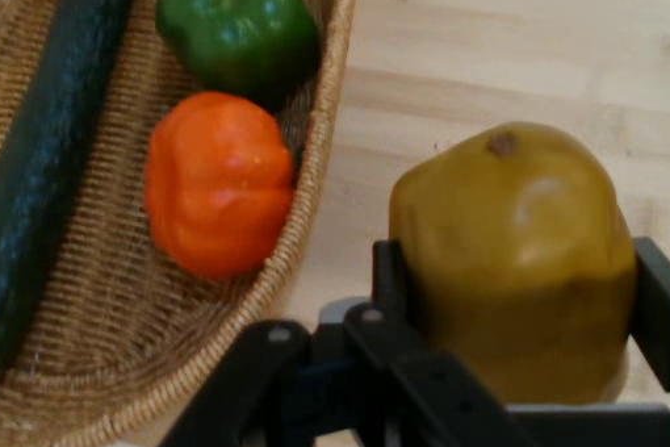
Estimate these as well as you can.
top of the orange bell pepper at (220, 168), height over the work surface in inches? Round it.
3

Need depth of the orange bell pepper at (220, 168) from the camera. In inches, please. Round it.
13

